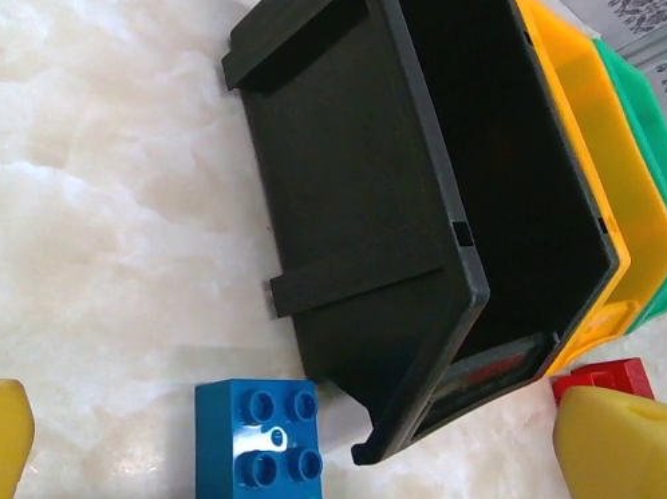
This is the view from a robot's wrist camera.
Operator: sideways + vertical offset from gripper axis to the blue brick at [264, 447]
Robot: Shift 0.008 meters left and 0.049 meters down.
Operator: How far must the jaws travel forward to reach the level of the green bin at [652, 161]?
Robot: Roughly 0.224 meters.
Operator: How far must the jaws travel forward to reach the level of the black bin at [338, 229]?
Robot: Roughly 0.084 meters.
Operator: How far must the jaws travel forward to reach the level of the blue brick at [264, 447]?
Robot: Roughly 0.034 meters.
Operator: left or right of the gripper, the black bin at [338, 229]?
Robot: I'd say right.
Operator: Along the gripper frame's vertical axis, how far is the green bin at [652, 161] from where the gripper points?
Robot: It's 0.033 meters down in the gripper's frame.
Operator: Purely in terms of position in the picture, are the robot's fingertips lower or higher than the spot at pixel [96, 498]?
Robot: In the picture, the robot's fingertips appear higher than the spot at pixel [96, 498].
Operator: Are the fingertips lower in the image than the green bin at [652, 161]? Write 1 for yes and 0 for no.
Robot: 1.
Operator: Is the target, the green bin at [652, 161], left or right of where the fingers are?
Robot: The answer is right.
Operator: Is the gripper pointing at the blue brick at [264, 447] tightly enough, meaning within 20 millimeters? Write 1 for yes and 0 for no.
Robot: 0
